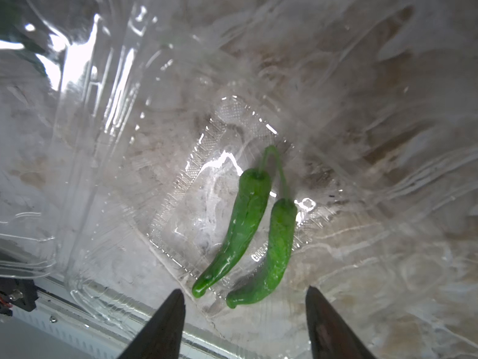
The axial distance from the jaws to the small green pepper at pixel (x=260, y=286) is 3.7 centimetres.
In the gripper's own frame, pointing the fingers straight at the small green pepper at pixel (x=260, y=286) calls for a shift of 1.0 centimetres right and 3.8 centimetres down.
